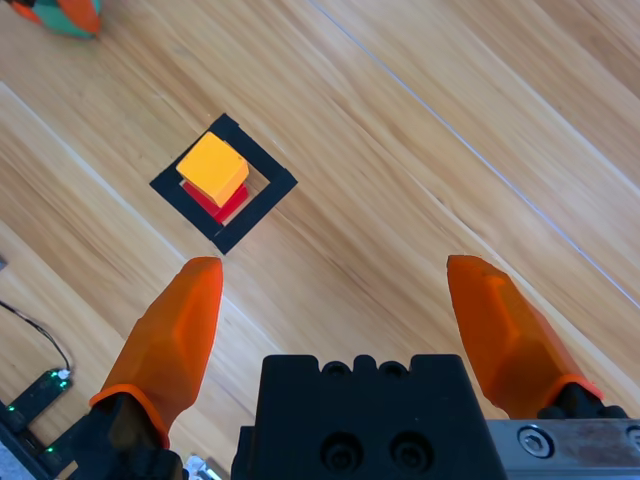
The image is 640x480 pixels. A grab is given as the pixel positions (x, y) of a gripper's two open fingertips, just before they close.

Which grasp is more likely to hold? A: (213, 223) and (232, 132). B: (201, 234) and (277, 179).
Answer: A

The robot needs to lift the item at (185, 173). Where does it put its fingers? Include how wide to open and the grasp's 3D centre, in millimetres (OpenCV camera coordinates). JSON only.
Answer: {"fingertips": [[187, 208], [247, 145]], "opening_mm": 74, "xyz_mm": [-87, -62, 335]}

